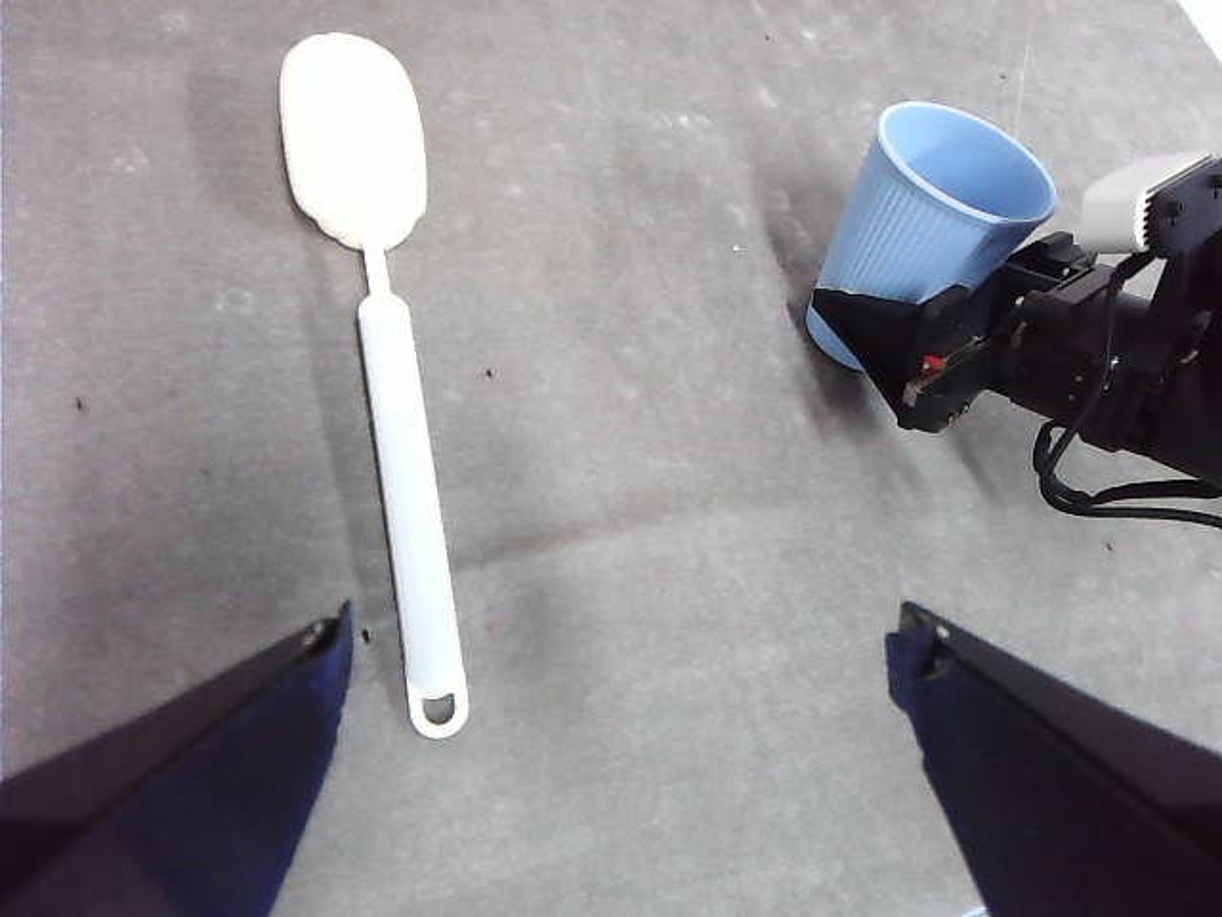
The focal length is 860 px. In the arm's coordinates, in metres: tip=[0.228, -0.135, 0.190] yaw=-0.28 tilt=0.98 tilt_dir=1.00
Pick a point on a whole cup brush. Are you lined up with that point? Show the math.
Whole cup brush: pixel (398, 459)
Spot straight below the gripper: (404, 827)
Gap right in the picture ≈ -0.022 m
Gap up in the picture ≈ 0.117 m
Picture right, in the arm's axes = (cos(yaw), sin(yaw)) = (cos(-0.28), sin(-0.28)) = (0.961, -0.276)
Picture up, in the arm's axes = (-sin(yaw), cos(yaw)) = (0.276, 0.961)
Move = gap right × picture right + gap up × picture up = -0.022 × (0.961, -0.276) + 0.117 × (0.276, 0.961) = (0.011, 0.119) m
New position = tip + move = (0.228, -0.135) + (0.011, 0.119) = (0.239, -0.016) m
Distance to move = √(0.011² + 0.119²) = 0.120 m
Lined up (within 0.02 m)? 0.120 ≥ 0.02, so no
